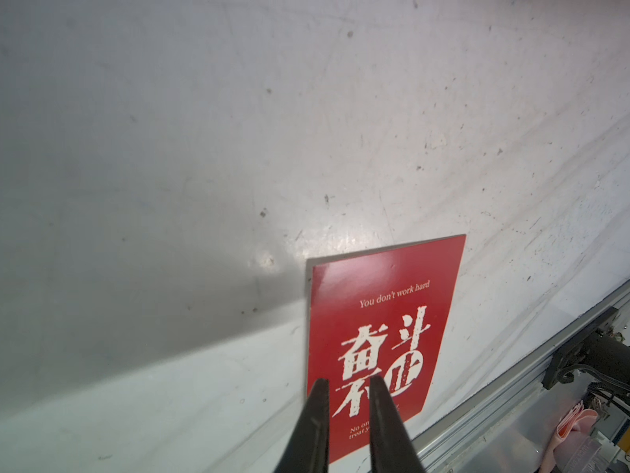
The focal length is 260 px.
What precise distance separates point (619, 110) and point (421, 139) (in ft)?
0.652

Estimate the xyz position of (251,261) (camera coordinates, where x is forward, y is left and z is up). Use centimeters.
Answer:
(9.7, 2.2, -0.9)

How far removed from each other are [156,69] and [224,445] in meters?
0.138

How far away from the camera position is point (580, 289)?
0.948 ft

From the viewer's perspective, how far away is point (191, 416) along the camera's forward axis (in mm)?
111

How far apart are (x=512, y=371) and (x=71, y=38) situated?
0.399 metres

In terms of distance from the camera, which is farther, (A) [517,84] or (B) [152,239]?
(A) [517,84]

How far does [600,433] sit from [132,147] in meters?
1.290

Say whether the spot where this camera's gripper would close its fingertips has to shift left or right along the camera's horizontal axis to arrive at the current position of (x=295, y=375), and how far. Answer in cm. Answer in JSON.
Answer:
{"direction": "left", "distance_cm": 1.9}

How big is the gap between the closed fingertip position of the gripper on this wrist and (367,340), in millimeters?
50

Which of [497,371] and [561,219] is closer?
[561,219]

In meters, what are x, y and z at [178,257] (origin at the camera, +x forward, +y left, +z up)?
(0.086, 0.041, -0.006)

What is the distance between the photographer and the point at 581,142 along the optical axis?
0.164 metres

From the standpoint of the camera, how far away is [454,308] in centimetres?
17.1

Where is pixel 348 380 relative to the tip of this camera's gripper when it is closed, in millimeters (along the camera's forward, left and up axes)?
(53, -9, -25)

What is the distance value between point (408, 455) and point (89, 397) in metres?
0.097

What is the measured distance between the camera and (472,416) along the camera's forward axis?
268 millimetres

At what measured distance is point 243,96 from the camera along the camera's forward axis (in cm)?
7.7

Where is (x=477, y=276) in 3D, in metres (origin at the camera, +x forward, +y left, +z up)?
(0.168, -0.110, -0.025)

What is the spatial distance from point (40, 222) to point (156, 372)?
5.5 cm

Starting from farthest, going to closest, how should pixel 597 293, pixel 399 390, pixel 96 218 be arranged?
pixel 597 293
pixel 399 390
pixel 96 218

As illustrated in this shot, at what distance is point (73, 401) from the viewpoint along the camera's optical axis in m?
0.090

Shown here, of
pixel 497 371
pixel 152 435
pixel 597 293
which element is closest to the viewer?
pixel 152 435

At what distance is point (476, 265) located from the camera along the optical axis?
16.3 centimetres

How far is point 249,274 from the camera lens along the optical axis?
0.323 ft

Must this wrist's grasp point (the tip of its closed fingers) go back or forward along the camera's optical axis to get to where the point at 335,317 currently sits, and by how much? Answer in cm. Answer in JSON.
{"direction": "forward", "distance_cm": 3.0}

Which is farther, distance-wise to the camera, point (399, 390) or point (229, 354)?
point (399, 390)
